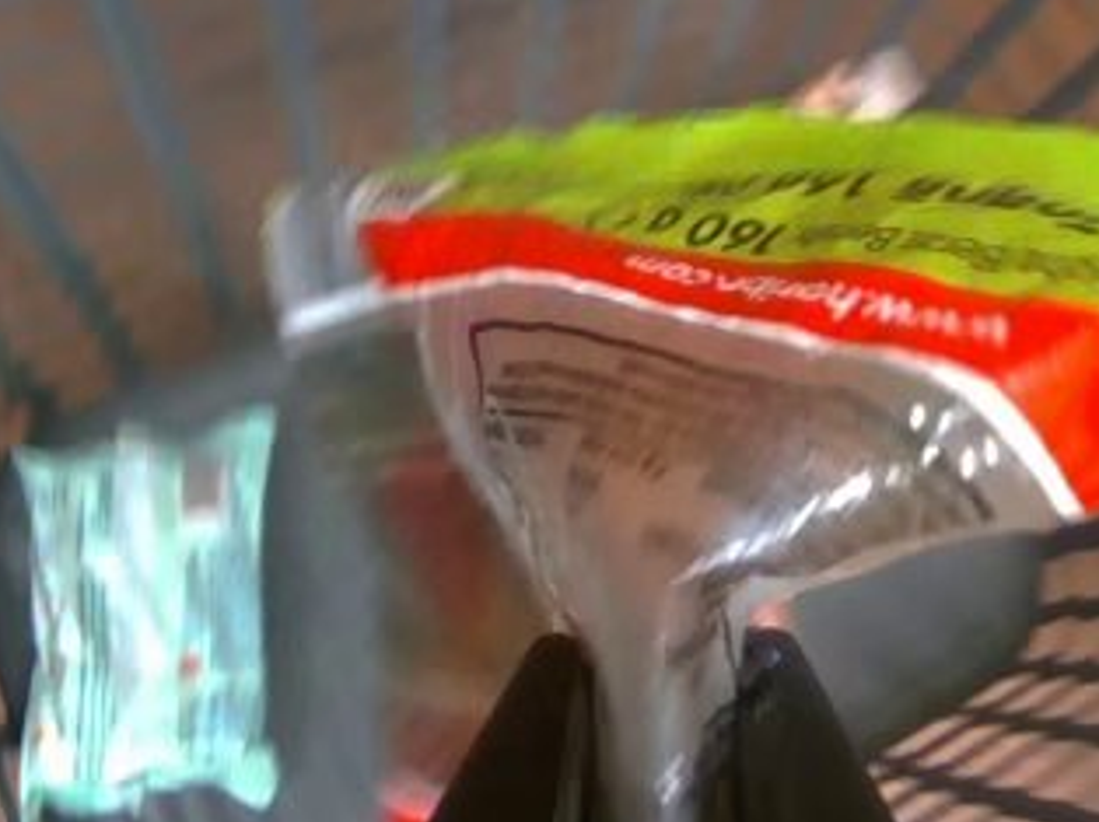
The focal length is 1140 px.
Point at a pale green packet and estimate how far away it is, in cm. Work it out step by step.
Pixel: (141, 722)
Edge pixels: (145, 434), (152, 787)
Apparent span = √((152 − 145)² + (787 − 434)²) = 353 px
Physical span ≈ 11.3 cm
Distance from the camera = focal length × physical span ÷ apparent span = 1140 × 11.3 ÷ 353 = 36.5 cm
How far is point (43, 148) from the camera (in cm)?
27.2
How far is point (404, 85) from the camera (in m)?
0.312
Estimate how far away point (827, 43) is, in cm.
39.7
